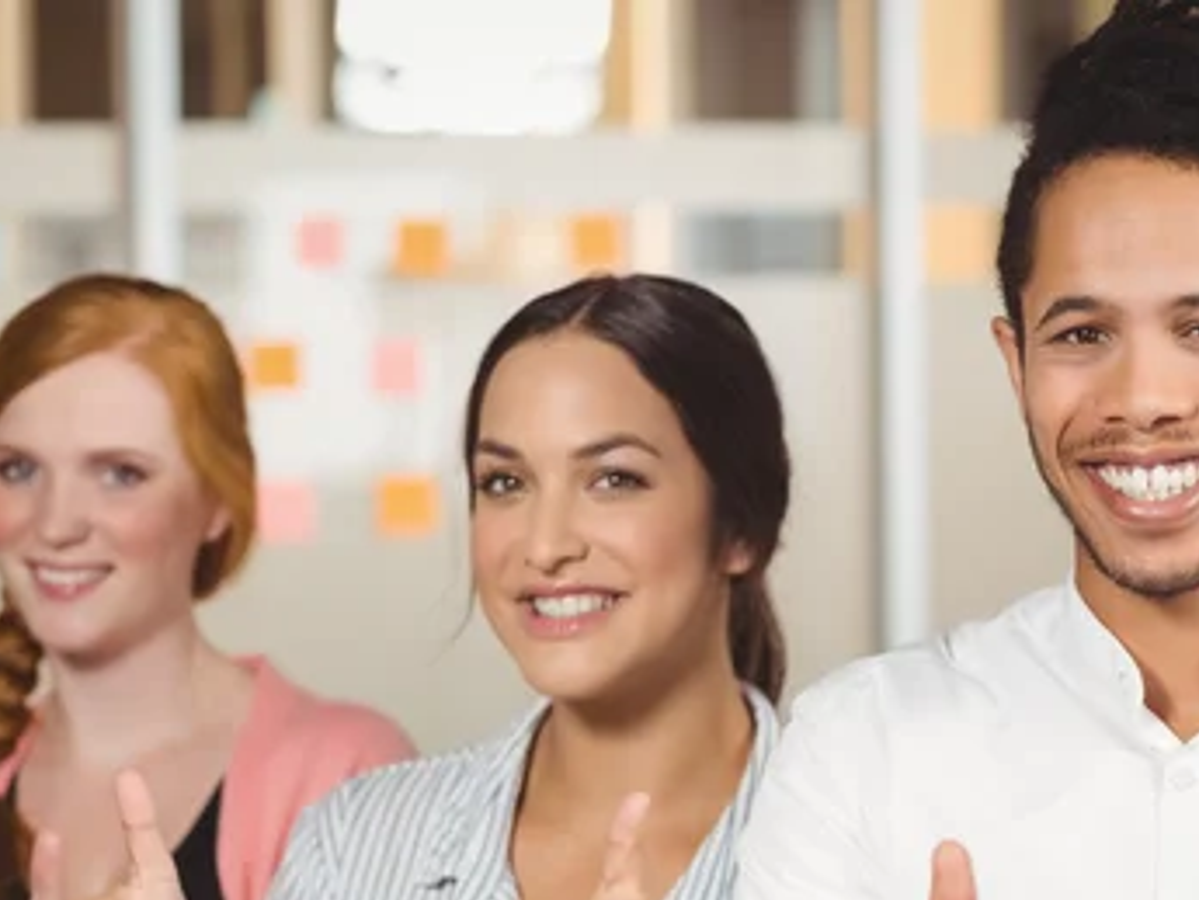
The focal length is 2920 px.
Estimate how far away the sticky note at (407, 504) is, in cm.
456.2
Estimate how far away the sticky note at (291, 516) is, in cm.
455.1
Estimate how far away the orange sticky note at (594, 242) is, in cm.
466.8
